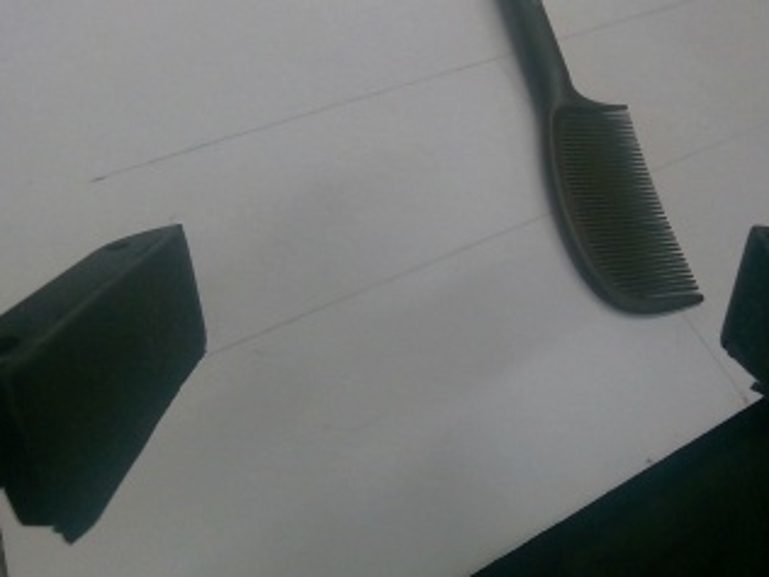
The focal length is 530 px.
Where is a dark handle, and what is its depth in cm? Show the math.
Location: (529, 27)
Opposite edges: (518, 55), (555, 42)
Span in pixels = √((555 - 518)² + (55 - 42)²) = 39 px
Actual span ≈ 1.9 cm
Distance = focal length × actual span / span in pixels = 530 × 1.9 / 39 = 25.8 cm
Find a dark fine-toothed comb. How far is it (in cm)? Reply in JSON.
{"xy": [616, 230], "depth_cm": 23.4}
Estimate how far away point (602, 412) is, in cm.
19.9
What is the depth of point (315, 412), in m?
0.188
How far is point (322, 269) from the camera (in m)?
0.212
